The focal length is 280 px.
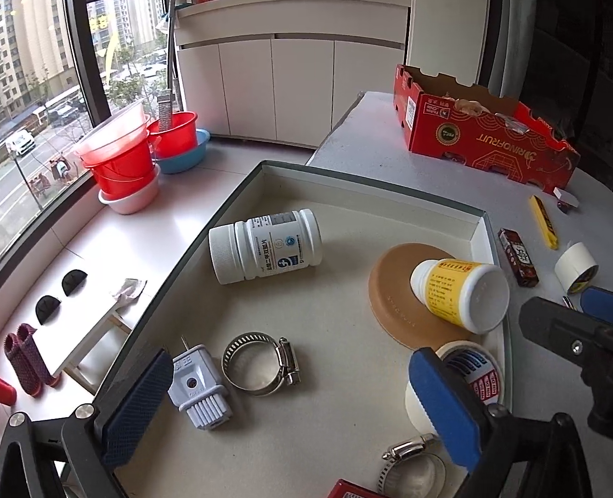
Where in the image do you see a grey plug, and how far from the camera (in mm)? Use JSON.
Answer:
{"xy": [199, 388], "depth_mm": 122}

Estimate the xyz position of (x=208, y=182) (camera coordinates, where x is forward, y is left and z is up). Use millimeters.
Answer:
(1236, 450, 315)

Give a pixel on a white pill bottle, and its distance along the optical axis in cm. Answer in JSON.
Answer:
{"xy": [266, 246], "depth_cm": 16.8}

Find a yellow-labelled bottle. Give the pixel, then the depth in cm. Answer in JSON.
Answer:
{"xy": [461, 294], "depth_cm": 11.6}

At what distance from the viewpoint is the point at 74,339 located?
485mm

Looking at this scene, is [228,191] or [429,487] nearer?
[429,487]

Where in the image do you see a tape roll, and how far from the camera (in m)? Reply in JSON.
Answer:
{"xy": [477, 375], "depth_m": 0.131}

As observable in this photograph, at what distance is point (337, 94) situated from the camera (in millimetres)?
1087

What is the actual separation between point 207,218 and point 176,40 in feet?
3.373

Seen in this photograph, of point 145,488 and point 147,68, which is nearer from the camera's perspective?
point 145,488

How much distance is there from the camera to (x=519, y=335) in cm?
16.6

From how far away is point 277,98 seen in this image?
1.193m

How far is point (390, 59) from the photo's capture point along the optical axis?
2.918 ft

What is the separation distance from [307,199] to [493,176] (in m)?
0.286

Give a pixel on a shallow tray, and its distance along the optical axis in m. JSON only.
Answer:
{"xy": [479, 232], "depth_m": 0.208}

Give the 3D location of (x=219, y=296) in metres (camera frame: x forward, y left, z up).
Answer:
(0.180, 0.058, -0.031)

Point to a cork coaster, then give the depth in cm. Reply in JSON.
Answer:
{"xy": [394, 310], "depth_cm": 15.8}

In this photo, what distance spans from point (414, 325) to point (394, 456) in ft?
0.246

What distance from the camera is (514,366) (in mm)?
149

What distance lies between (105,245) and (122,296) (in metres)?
0.351

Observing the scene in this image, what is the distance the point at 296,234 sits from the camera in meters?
0.172

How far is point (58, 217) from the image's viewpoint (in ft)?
2.954

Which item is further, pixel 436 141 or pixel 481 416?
pixel 436 141
